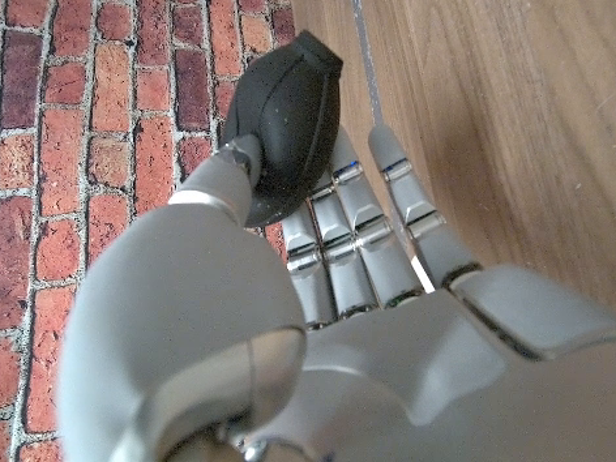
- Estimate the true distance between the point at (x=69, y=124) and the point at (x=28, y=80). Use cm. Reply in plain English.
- I get 10.5 centimetres.
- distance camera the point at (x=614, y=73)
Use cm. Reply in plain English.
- 11.8 centimetres or so.
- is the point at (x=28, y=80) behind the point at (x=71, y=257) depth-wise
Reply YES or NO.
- YES
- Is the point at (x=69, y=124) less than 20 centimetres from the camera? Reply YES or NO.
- NO
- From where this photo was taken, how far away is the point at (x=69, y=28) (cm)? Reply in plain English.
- About 56.9 centimetres from the camera.
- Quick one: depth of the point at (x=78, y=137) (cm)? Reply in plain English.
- About 50.4 centimetres from the camera.
